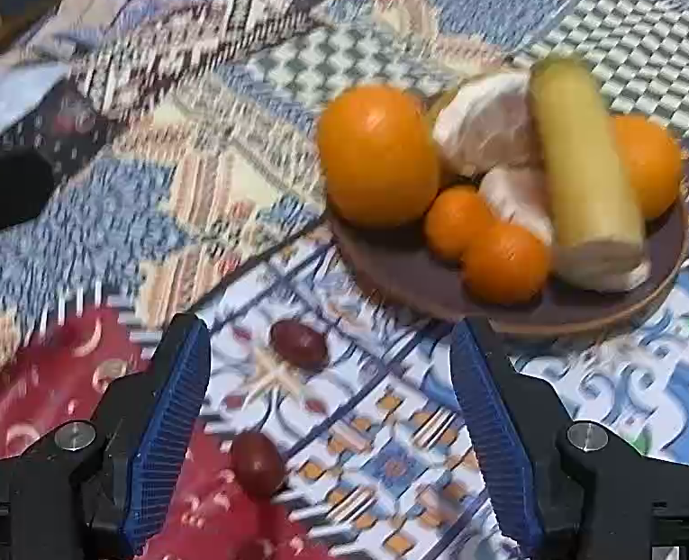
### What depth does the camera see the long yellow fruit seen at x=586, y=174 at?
212 mm

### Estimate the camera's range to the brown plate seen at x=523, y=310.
233 mm

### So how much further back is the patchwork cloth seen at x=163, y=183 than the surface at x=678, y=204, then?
48 mm

